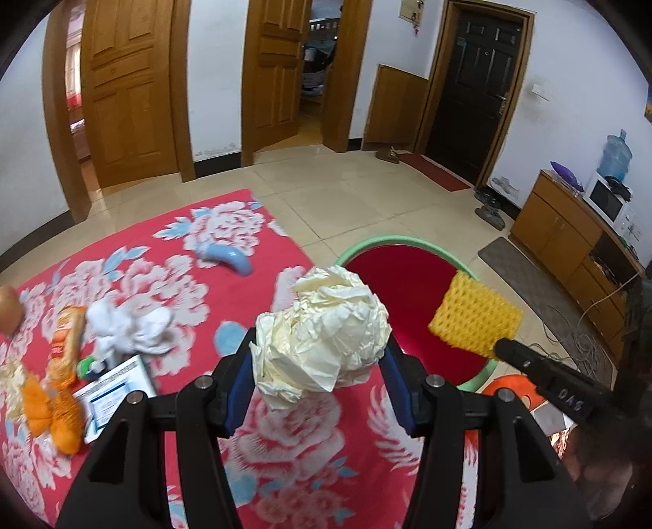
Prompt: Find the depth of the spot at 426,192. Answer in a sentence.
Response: The spot at 426,192 lies at roughly 5.7 feet from the camera.

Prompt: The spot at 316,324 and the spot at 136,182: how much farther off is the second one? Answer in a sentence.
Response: The front-to-back separation from the spot at 316,324 back to the spot at 136,182 is 4.5 feet.

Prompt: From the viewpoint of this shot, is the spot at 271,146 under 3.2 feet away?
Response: no

